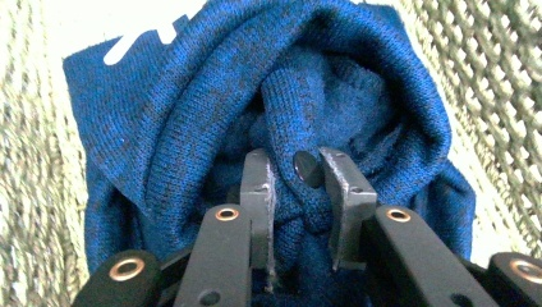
knitted garment in frame = yes
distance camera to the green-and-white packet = green-and-white packet not found
small dark round button position in the image = (x=308, y=169)
